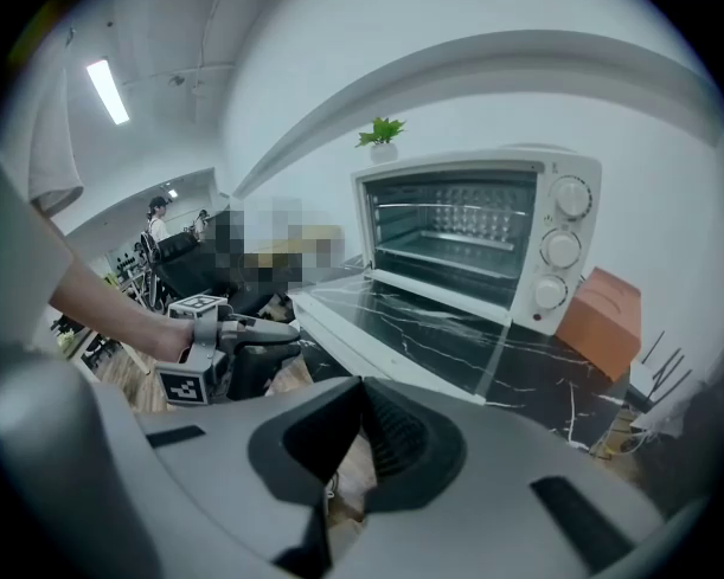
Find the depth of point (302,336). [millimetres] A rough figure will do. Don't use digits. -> three hundred thirty millimetres
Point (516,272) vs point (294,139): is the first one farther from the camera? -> no
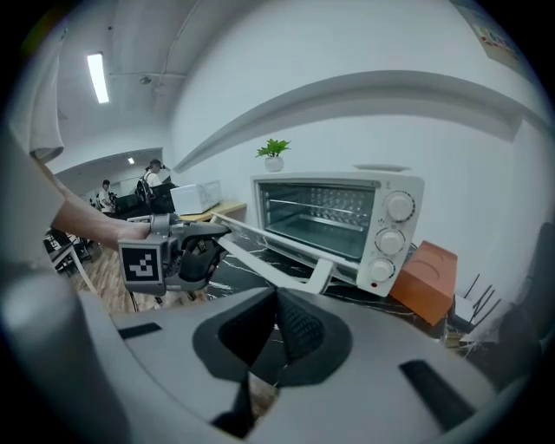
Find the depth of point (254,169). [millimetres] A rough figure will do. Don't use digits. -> one thousand one hundred thirty-two millimetres
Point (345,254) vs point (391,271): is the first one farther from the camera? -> yes
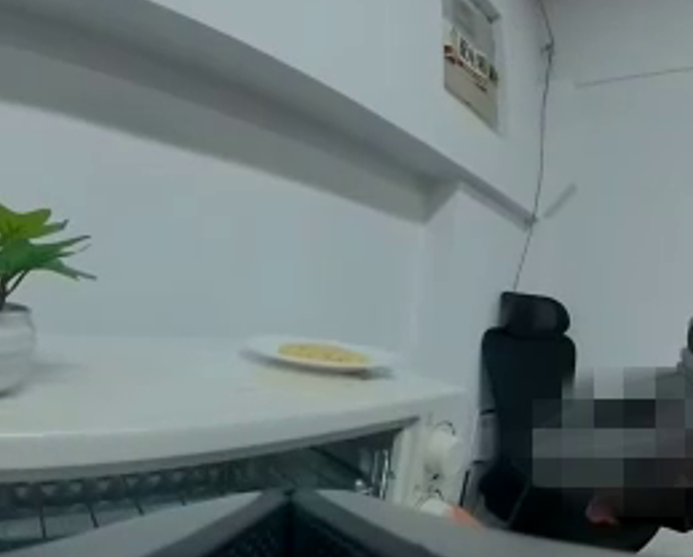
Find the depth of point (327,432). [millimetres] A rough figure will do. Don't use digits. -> two hundred forty-four millimetres
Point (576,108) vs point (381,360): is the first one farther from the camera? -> yes
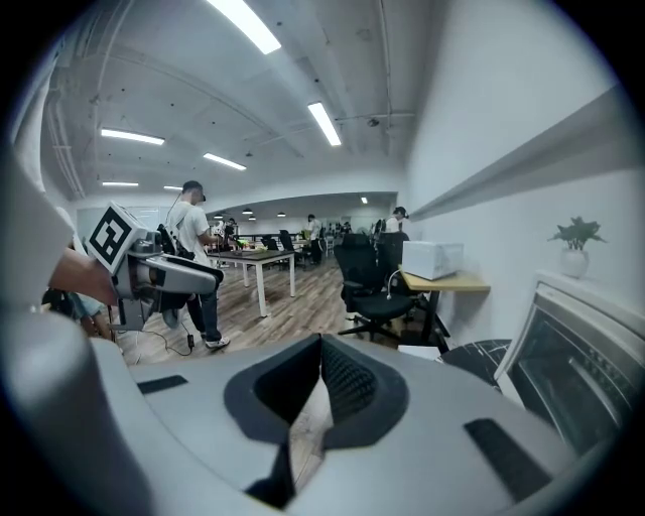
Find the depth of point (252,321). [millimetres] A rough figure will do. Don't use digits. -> one thousand six hundred seventy-five millimetres
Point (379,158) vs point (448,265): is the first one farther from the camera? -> yes
